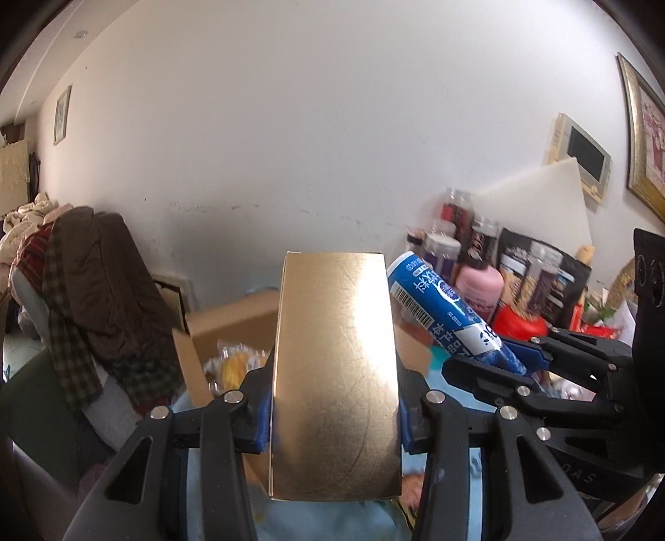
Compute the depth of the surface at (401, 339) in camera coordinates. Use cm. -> The camera is 33.0 cm from the surface at (401, 339).
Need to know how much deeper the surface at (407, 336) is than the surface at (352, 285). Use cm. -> About 22.2 cm further away.
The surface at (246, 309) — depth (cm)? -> Looks like 42.7 cm.
